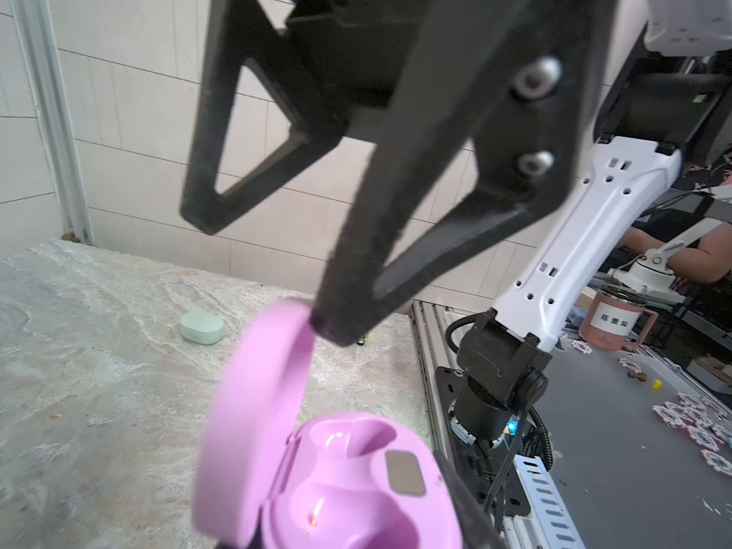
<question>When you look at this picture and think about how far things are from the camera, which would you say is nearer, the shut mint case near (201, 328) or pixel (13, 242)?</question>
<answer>I'd say the shut mint case near (201, 328).</answer>
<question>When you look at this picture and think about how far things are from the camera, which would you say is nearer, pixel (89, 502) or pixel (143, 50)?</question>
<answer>I'd say pixel (89, 502).</answer>
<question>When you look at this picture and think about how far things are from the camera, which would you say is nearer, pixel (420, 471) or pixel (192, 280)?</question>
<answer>I'd say pixel (420, 471).</answer>
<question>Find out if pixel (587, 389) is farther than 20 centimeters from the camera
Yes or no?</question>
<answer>yes</answer>
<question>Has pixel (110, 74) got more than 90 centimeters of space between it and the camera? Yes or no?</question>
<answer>no</answer>
